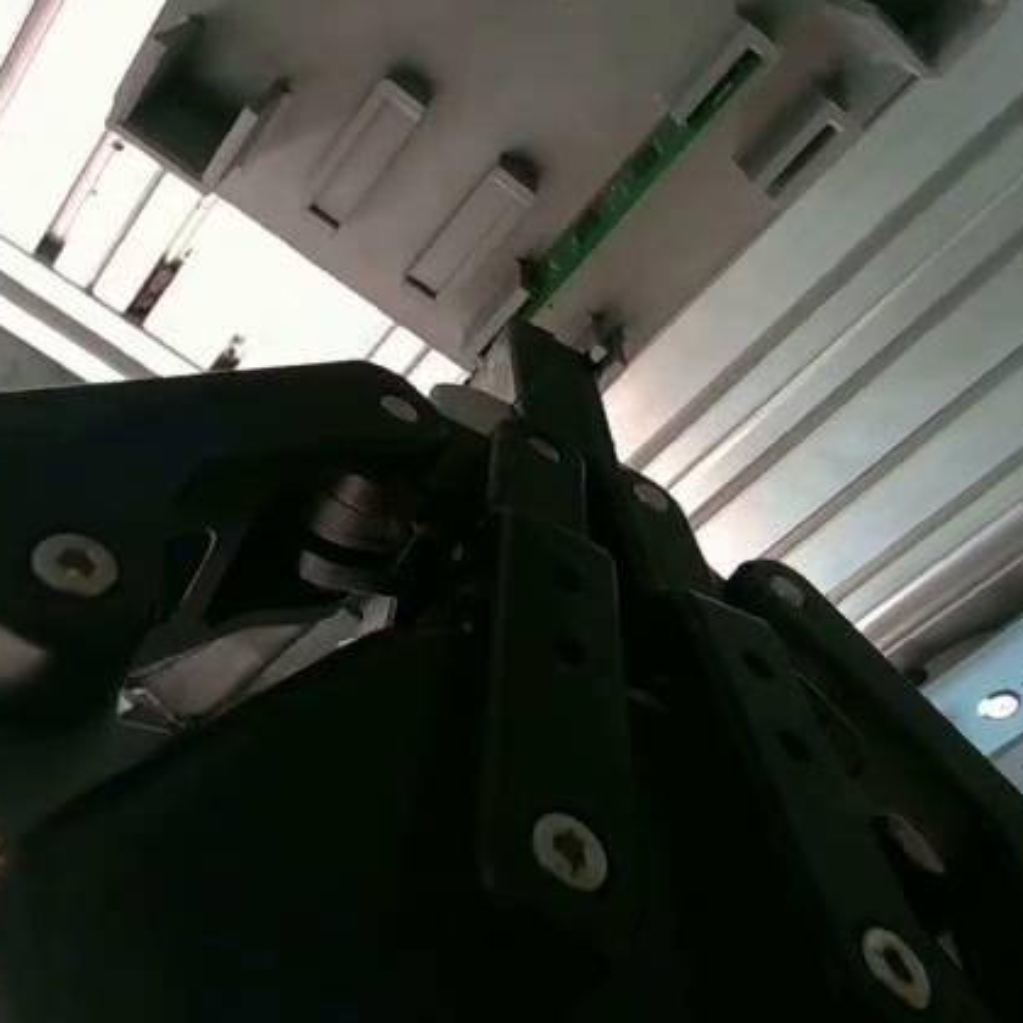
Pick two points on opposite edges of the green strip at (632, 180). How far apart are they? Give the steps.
Physical span ≈ 10.8 cm
Edges: (529, 294), (752, 49)
Span in the image = √((752 − 529)² + (294 − 49)²) = 331 px
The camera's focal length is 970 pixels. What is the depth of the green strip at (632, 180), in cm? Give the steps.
Distance from the camera = focal length × physical span / span in the image = 970 × 10.8 / 331 = 31.6 cm
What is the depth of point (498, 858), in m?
0.062
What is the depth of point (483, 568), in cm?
9.7
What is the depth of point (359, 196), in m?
0.339
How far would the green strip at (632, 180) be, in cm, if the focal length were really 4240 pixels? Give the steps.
Distance from the camera = focal length × physical span / span in the image = 4240 × 10.8 / 331 = 138.3 cm
